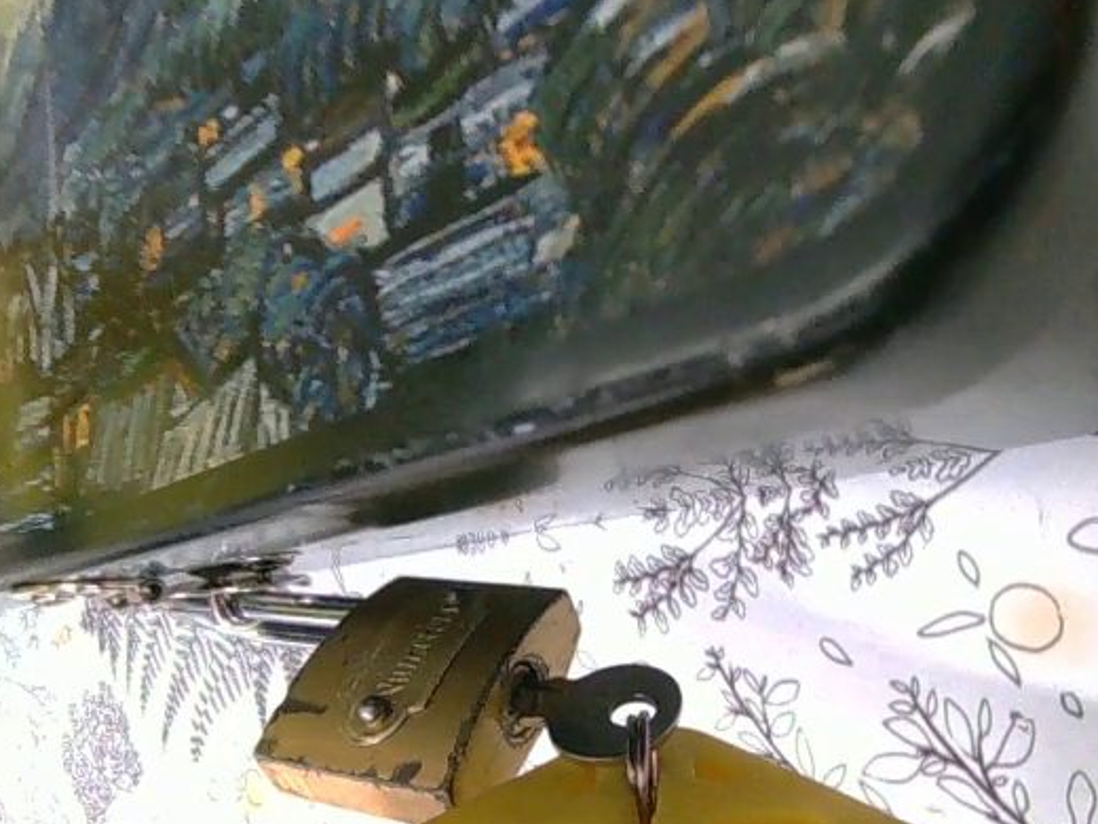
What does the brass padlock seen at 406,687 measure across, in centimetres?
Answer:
It measures about 2.6 centimetres.
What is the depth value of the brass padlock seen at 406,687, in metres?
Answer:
The depth is 0.083 metres.
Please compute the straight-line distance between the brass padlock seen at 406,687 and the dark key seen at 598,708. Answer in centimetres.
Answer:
Somewhere around 2.0 centimetres.
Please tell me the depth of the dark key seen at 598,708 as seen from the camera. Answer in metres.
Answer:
Close to 0.086 metres.
